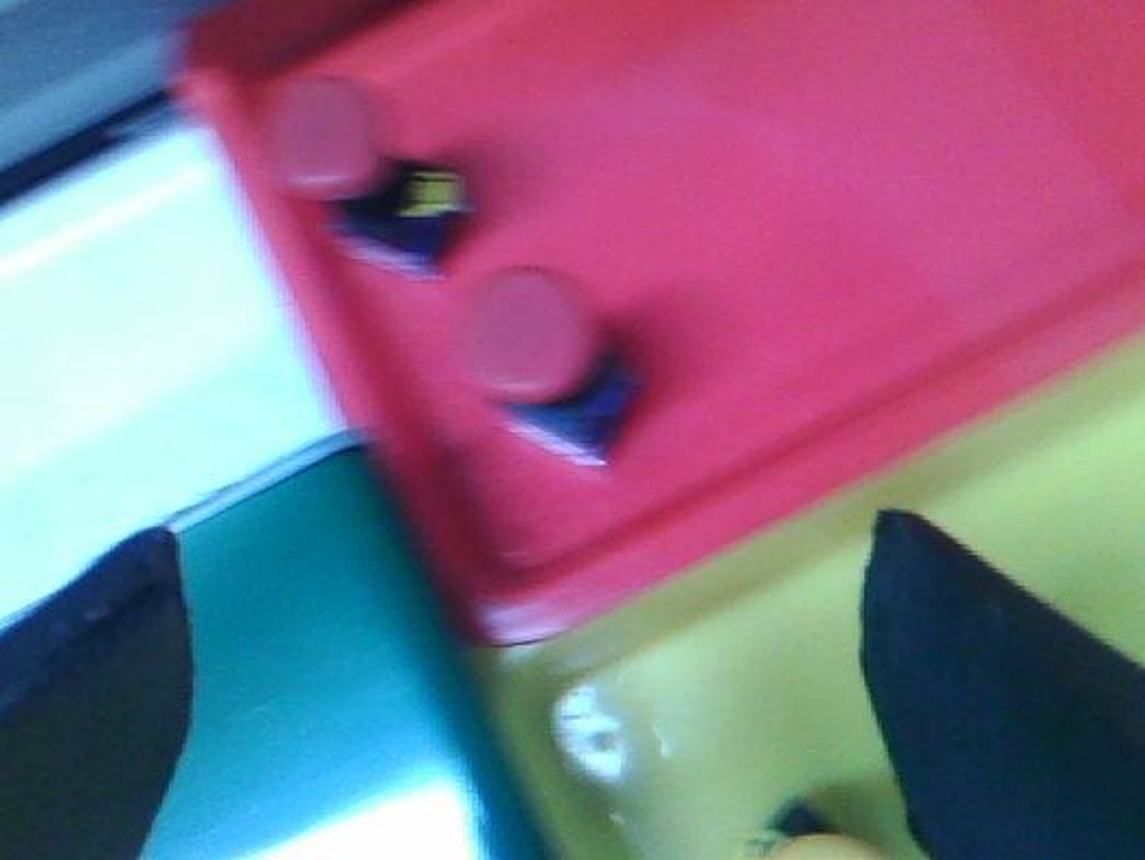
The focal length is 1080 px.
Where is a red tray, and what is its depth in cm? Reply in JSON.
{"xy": [856, 102], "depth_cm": 36.6}
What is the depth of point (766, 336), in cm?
34.4
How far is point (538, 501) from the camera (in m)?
0.339
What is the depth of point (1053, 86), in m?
0.355
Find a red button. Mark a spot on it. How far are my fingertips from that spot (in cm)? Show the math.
Where the fingertips would meet: pixel (546, 604), depth: about 11.7 cm
Red button: pixel (534, 334), depth: about 27.7 cm
Ahead = object depth - fingertip depth = 27.7 - 11.7 = 16.0 cm
Right of the fingertips: about 0.1 cm
Down from the fingertips: about -2.5 cm
Straight-line distance = sqrt(ahead^2 + right^2 + down^2) = sqrt(16.0^2 + 0.1^2 + (-2.5)^2) = 16.2 cm
